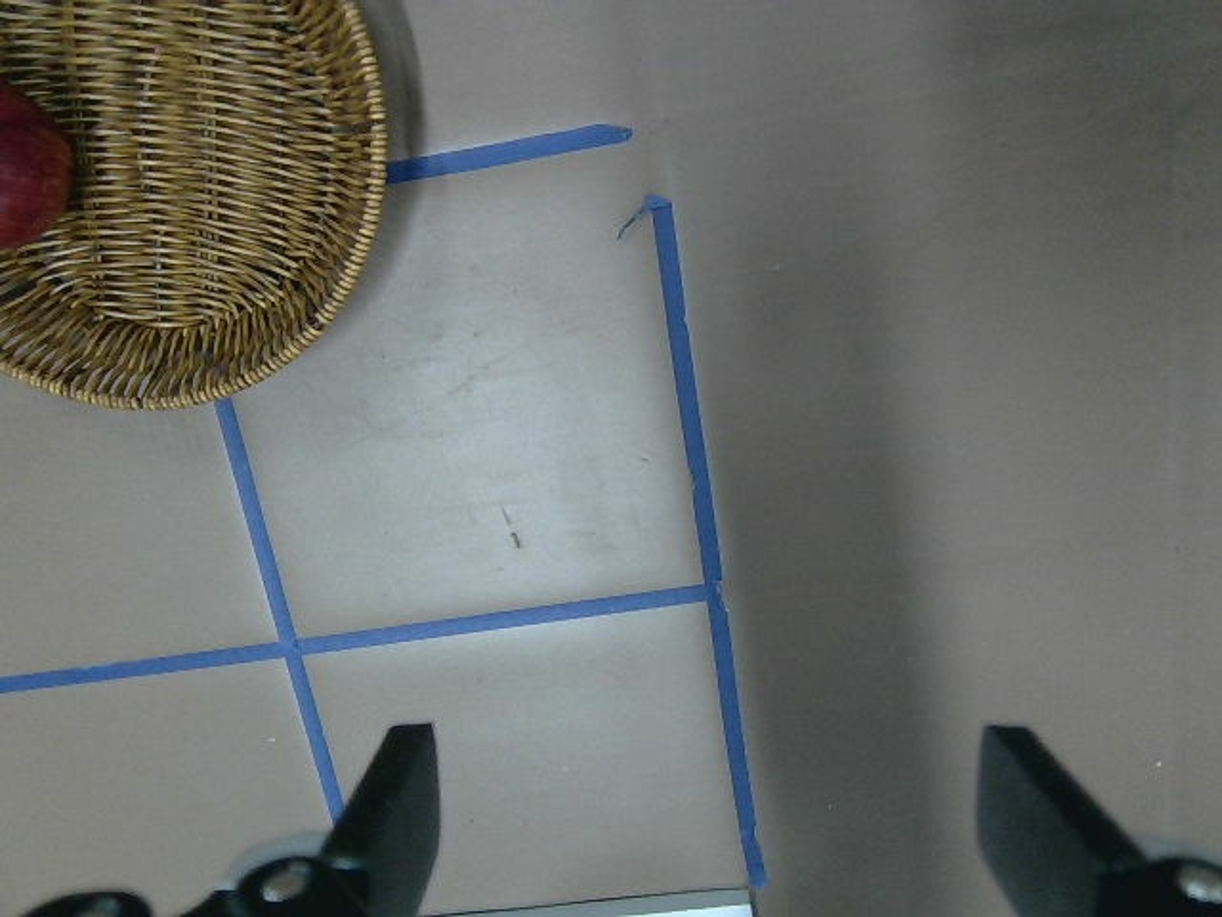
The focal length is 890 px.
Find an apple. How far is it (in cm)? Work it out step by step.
Pixel: (35, 153)
Endpoints: (36, 106), (36, 239)
Span in pixels = 239 - 106 = 133 px
Physical span ~ 5.7 cm
Depth = focal length * physical span / span in pixels = 890 * 5.7 / 133 = 38.1 cm
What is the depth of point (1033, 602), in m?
0.465
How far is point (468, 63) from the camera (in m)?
0.407
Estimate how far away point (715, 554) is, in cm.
46.5
